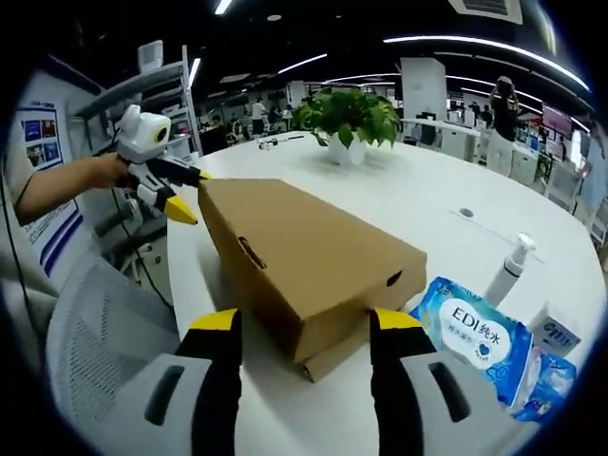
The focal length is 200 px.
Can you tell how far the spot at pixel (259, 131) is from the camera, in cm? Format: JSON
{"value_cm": 520.6}
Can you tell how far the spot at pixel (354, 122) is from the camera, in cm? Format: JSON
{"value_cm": 56.4}
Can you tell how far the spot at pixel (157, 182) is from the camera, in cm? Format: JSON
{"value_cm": 20.4}
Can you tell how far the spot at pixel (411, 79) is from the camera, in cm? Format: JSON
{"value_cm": 376.8}
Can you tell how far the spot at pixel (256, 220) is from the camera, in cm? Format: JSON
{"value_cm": 17.0}
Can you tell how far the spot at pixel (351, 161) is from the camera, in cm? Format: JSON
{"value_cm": 68.3}
